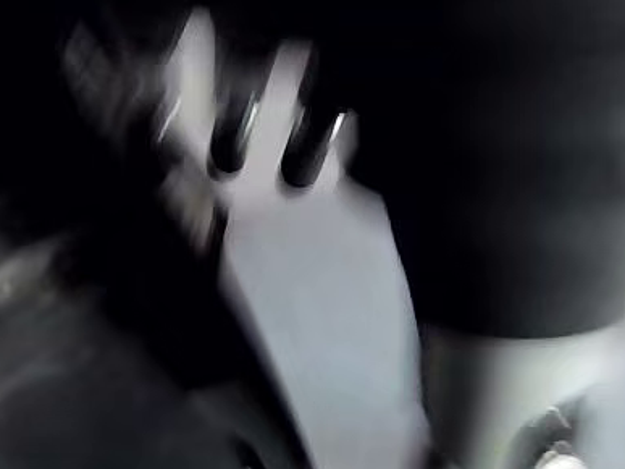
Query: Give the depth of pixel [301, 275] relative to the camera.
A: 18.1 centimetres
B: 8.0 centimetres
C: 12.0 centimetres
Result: C
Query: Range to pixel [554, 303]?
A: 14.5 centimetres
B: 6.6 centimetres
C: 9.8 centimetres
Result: B
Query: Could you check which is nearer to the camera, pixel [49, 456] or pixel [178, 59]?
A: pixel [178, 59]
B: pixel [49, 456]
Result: A
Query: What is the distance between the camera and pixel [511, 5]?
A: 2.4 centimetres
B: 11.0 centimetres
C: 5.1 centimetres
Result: C
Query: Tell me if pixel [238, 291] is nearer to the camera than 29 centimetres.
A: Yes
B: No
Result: A
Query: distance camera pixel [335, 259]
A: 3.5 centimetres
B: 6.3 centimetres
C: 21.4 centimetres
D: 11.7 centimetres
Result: D
